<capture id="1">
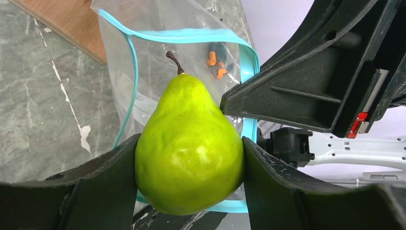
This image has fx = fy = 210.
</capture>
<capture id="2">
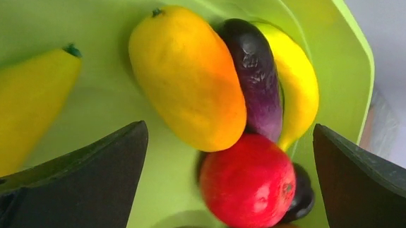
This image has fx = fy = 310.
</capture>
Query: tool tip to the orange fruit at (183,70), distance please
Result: 4cm
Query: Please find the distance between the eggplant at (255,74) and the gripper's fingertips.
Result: 8cm
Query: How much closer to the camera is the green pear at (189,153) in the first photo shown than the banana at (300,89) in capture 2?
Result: 18cm
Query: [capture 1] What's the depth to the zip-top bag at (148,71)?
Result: 34cm
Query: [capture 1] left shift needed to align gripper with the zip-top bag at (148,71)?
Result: yep
